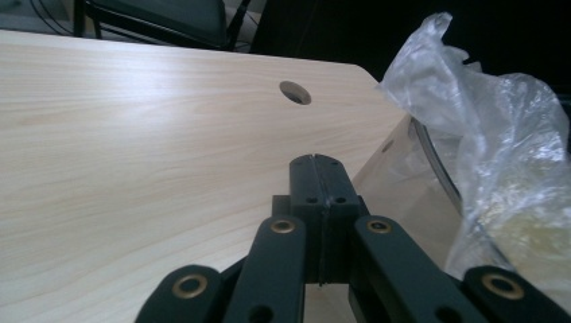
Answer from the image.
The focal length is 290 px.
Input: Which is nearest the camera out of the spot at pixel 396,23 and the spot at pixel 50,273? Tell me briefly.
Output: Closer: the spot at pixel 50,273
Input: Please report the distance between the lens and the spot at pixel 124,308. Tell me briefly.
Output: Depth: 162 mm.
Input: Range to the spot at pixel 12,244? Tell me briefly.
Output: Somewhere near 159 mm.
Input: Range to the spot at pixel 314,148? Tell me briefly.
Output: Estimated at 341 mm.
Input: For this image, is the camera closer to the spot at pixel 143,69 or not, when compared with the spot at pixel 365,131?
Output: Yep
Input: Now find how far the spot at pixel 50,273 is from the spot at pixel 12,244. Tell me briefly.
Output: Looks like 27 mm.
